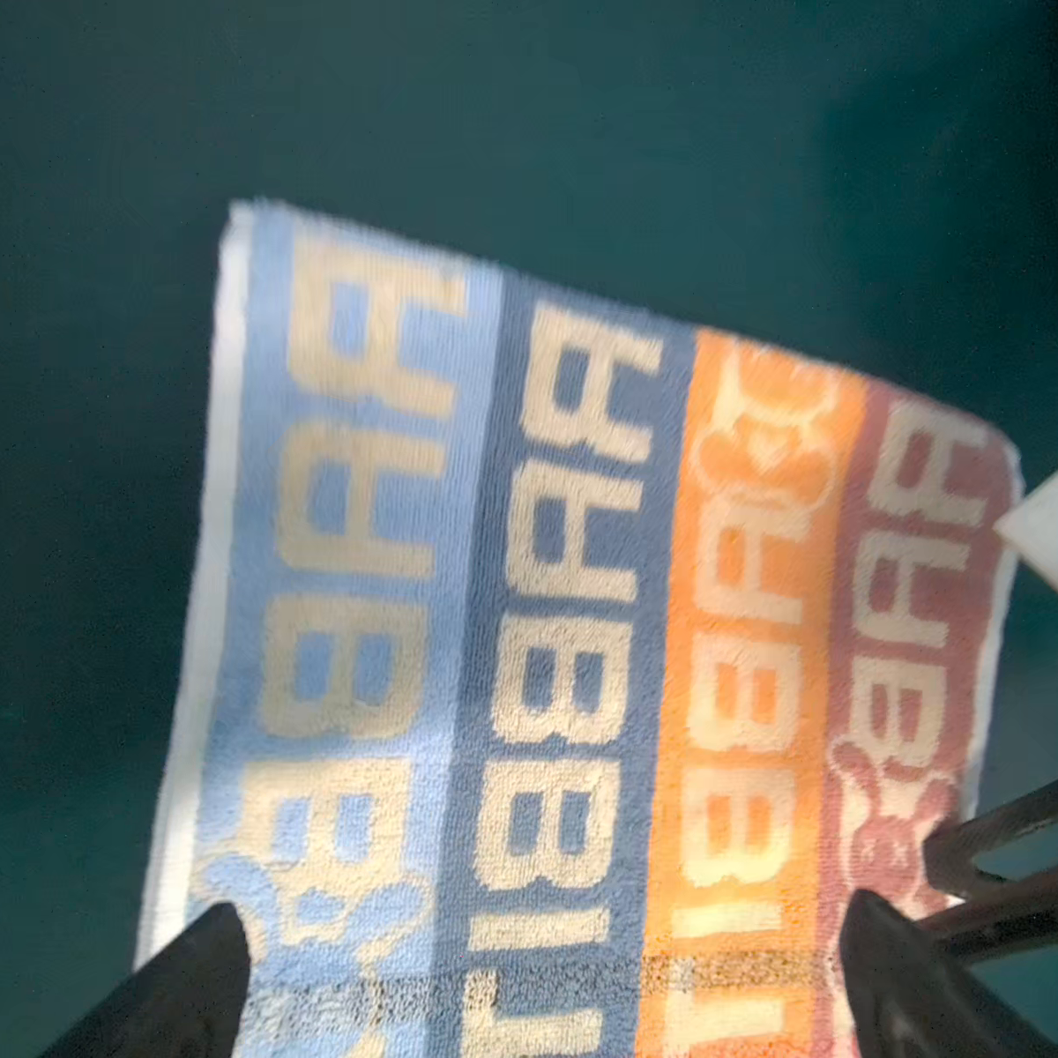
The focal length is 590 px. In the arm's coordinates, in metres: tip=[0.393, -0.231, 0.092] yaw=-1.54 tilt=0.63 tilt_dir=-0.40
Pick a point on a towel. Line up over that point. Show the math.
Towel: at (598, 597)
Where the gripper would land: (456, 773)
Offset right in the picture ≈ 0.041 m
Offset up in the picture ≈ 0.046 m
Picture right, in the arm's axes = (cos(yaw), sin(yaw)) = (cos(-1.54), sin(-1.54)) = (0.031, -1.000)
Picture up, in the arm's axes = (-sin(yaw), cos(yaw)) = (1.000, 0.031)
Move = offset right · picture right + offset up · picture up = 0.041 · (0.031, -1.000) + 0.046 · (1.000, 0.031) = (0.047, -0.040) m
Target = tip + move = (0.393, -0.231) + (0.047, -0.040) = (0.440, -0.271) m
Length of the move = √(0.047² + (-0.040)²) = 0.062 m
Lined up to begin with (within 0.02 m)? 0.062 ≥ 0.02, so no
